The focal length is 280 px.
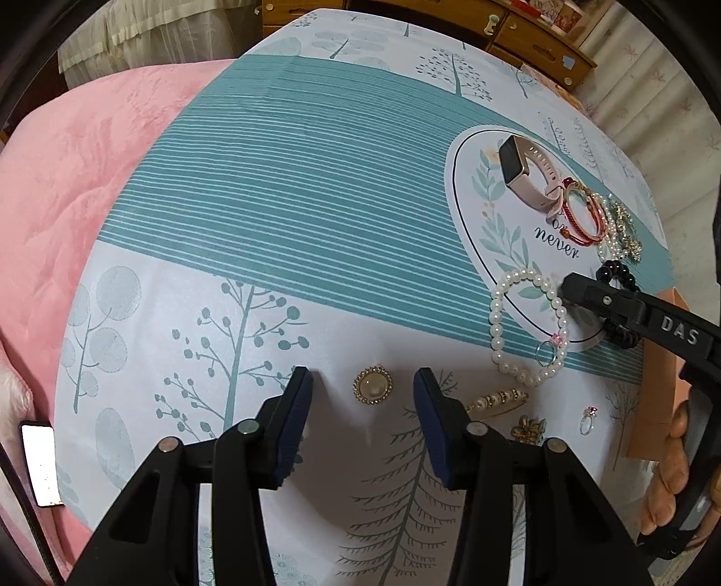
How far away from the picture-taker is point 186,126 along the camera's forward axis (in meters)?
0.15

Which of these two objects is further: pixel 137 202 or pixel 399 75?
pixel 399 75

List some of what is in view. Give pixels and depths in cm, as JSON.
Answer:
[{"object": "tablecloth", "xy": [280, 253], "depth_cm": 13.7}, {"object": "round brooch", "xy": [372, 384], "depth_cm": 13.0}]

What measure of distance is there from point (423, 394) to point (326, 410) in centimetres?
4.9

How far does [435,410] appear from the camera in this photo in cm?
8.5

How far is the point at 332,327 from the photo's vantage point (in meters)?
0.13

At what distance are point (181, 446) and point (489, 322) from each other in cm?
15.6

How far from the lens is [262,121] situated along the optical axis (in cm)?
15.7

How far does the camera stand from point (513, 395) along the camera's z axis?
5.35 inches

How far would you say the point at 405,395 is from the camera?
5.15 inches

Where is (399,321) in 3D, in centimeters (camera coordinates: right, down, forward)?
(2.1, 0.8, 13.8)

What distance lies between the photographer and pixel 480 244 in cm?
15.6

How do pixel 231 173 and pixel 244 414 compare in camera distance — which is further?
pixel 231 173

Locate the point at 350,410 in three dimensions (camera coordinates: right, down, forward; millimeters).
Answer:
(-4, 50, 126)

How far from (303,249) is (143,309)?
0.10 metres

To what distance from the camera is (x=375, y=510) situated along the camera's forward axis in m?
0.12

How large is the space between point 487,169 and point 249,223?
0.557 feet
